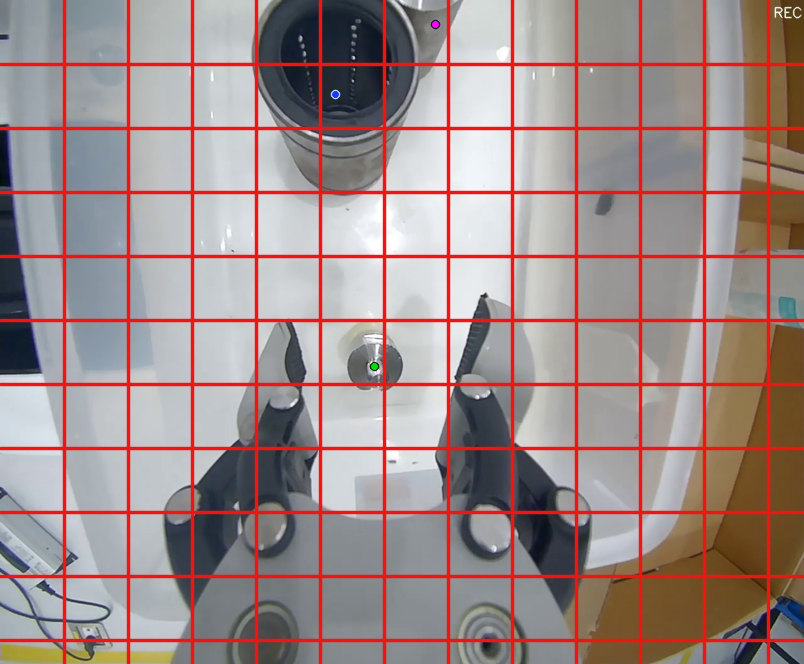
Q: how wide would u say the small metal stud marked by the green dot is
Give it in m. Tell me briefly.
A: I'd put it at 0.025 metres.
